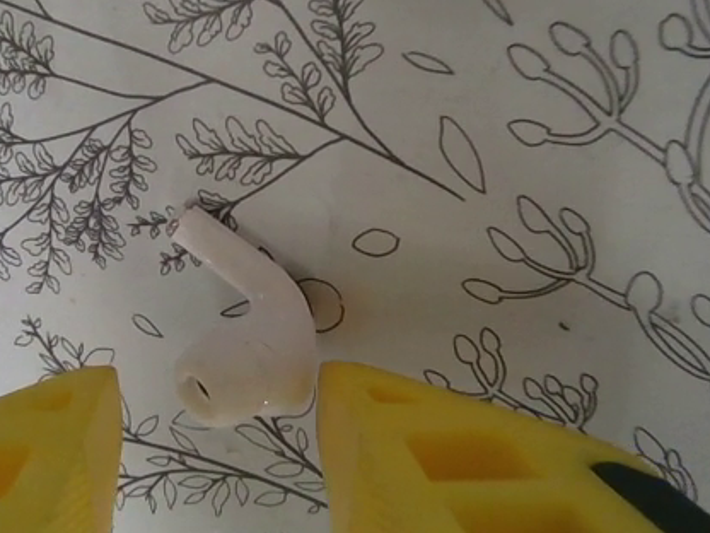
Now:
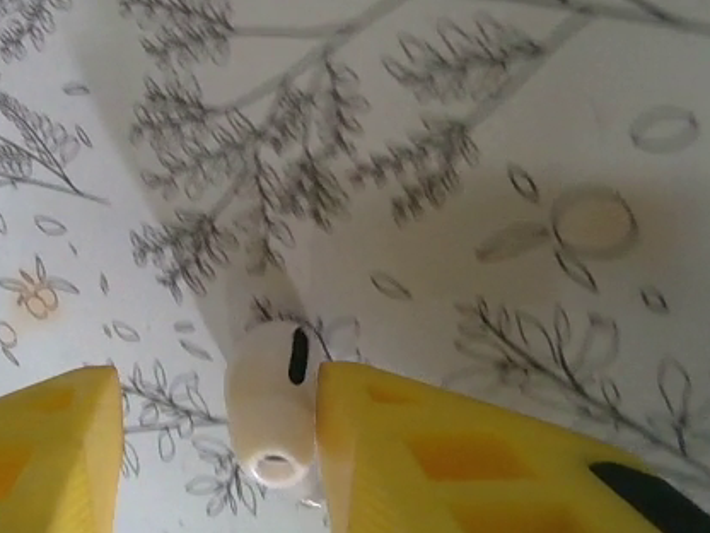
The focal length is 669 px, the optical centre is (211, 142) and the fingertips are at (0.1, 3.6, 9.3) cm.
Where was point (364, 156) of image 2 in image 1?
[144, 209]
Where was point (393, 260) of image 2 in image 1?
[153, 304]
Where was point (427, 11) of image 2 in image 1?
[217, 102]
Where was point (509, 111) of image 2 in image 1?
[267, 200]
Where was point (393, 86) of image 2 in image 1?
[180, 157]
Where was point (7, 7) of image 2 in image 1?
out of view
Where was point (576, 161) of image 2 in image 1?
[309, 251]
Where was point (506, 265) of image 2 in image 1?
[243, 324]
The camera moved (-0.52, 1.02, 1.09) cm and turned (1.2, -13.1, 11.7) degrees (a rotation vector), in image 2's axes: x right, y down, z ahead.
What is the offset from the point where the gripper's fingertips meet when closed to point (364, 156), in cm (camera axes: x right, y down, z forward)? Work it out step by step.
In image 1: (144, 209)
Lens distortion: small
Corrected for the turn = (144, 209) rotated by (-1.2, 13.1, -11.7) degrees = (313, 220)
Shift in y = 220 - 156 = 64 px
Pixels from centre = 220 - 142 = 78 px
Depth = (focal length * move down - pixels from centre * move ahead) / shift = (669 * 1.02 - 78 * 1.09) / 64 = (682.38 - 85.02) / 64 = 597.36 / 64 = 9.3 cm
Right of the camera = (x - centre x) * depth / focal length = (364 - 211) * 9.3 / 669 = 2.1 cm
Down from the camera = (y - centre y) * depth / focal length = (156 - 142) * 9.3 / 669 = 0.2 cm
From the fingertips = (right, down, depth) - fingertips = (2.1, 0.2, 9.3) - (0.1, 3.6, 9.3) = (2.0, -3.4, 0.0) cm
Between the fingers? no
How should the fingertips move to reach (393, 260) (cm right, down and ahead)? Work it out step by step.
In image 1: (153, 304)
Lens distortion: small
Corrected for the turn = (153, 304) rotated by (-1.2, 13.1, -11.7) degrees = (342, 314)
Shift in y = 314 - 260 = 54 px
Pixels from centre = 314 - 142 = 172 px
Depth = (focal length * move down - pixels from centre * move ahead) / shift = (669 * 1.02 - 172 * 1.09) / 54 = (682.38 - 187.48) / 54 = 494.9 / 54 = 9.2 cm
Right of the camera = (x - centre x) * depth / focal length = (393 - 211) * 9.2 / 669 = 2.5 cm
Down from the camera = (y - centre y) * depth / focal length = (260 - 142) * 9.2 / 669 = 1.6 cm
From the fingertips = (right, down, depth) - fingertips = (2.5, 1.6, 9.2) - (0.1, 3.6, 9.3) = (2.4, -2.0, -0.1) cm
Between the fingers? maybe
